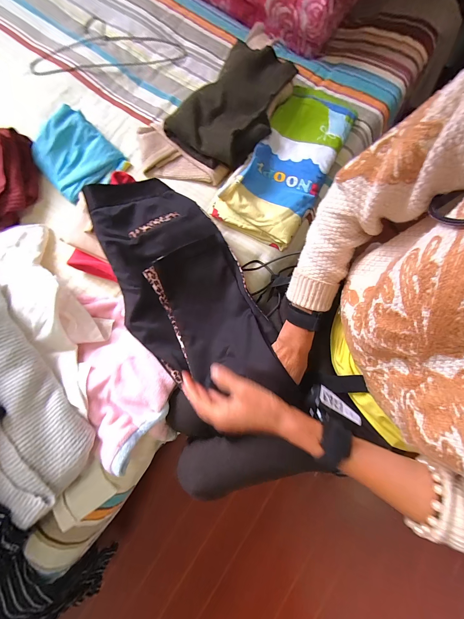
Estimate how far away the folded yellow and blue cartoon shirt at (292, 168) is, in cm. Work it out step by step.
Edge pixels: (334, 101), (244, 233)
True span ≈ 35.6 cm
Span in pixels = √((334 - 244)² + (233 - 101)²) = 160 px
Focal length ≈ 260 px
Depth = focal length × true span / span in pixels = 260 × 35.6 / 160 = 57.9 cm
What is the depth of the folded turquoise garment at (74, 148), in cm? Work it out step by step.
Edge pixels: (46, 122), (107, 183)
True span ≈ 19.1 cm
Span in pixels = √((107 - 46)² + (183 - 122)²) = 86 px
Depth = focal length × true span / span in pixels = 260 × 19.1 / 86 = 57.7 cm
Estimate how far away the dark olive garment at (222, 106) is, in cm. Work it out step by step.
Edge pixels: (278, 57), (190, 156)
True span ≈ 29.8 cm
Span in pixels = √((278 - 190)² + (156 - 57)²) = 132 px
Depth = focal length × true span / span in pixels = 260 × 29.8 / 132 = 58.7 cm
